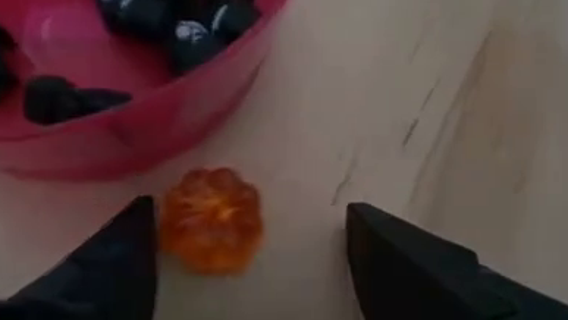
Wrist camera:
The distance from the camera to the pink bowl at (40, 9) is 0.135 m.
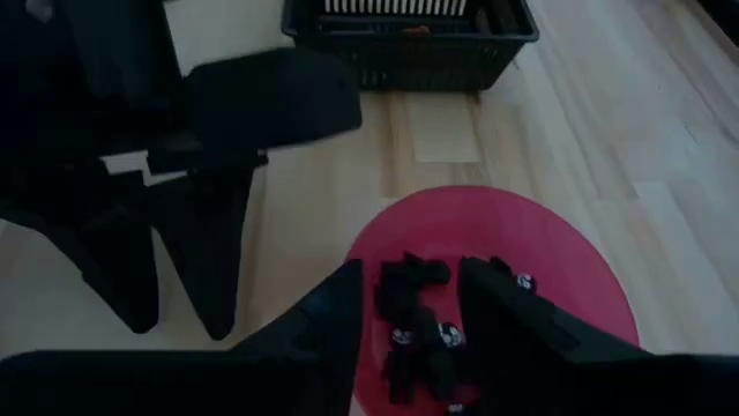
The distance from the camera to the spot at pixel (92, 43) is 0.094 m.
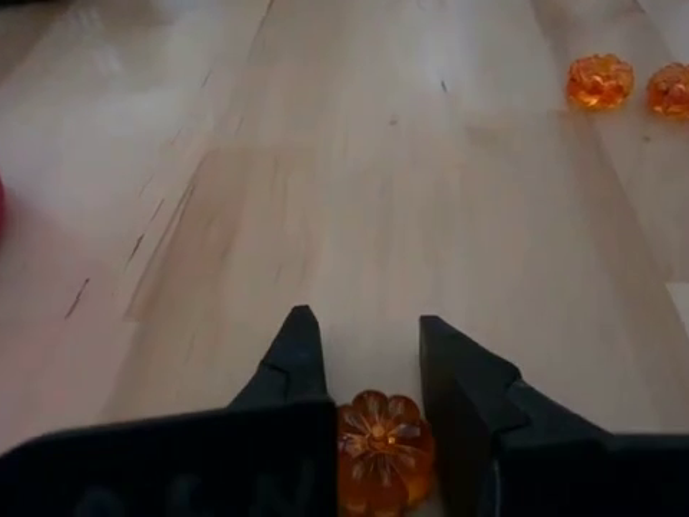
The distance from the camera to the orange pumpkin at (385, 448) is 0.088 m.
